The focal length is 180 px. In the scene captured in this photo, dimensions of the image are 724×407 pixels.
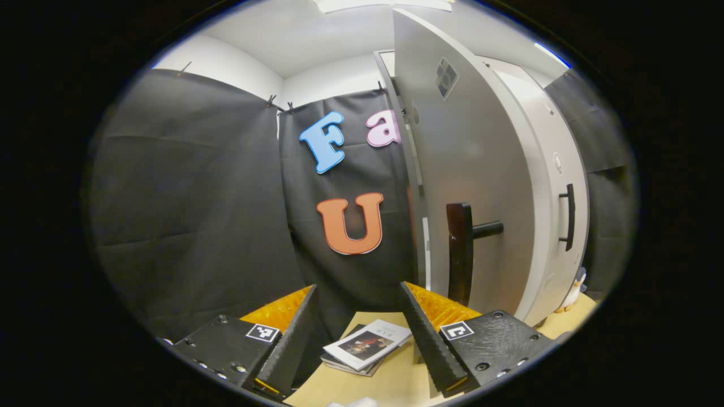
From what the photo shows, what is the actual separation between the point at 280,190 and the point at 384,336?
0.797m

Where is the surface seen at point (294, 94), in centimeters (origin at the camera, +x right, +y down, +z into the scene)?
(-57.4, -109.6, 120.6)

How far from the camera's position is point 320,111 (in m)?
0.823

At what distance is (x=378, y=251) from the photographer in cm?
79.9

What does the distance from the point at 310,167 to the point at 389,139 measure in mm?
407

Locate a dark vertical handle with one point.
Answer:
(459, 251)

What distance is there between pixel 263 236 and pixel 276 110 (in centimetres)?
75.1

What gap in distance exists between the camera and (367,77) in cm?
109.2

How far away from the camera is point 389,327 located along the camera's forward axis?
50.1 centimetres

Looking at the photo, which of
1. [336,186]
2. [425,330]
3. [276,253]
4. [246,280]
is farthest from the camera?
[336,186]

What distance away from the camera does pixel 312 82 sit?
3.897 feet

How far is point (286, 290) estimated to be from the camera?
676 millimetres

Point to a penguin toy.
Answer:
(572, 291)

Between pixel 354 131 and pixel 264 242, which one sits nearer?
pixel 264 242

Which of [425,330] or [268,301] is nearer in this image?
[425,330]

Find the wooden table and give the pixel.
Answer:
(390, 379)

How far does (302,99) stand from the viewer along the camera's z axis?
118.0 centimetres

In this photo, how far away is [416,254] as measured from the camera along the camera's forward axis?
30.3cm

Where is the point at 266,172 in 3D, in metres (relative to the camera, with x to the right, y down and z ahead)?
(-0.419, -0.166, 0.711)

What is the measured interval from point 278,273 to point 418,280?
616 millimetres
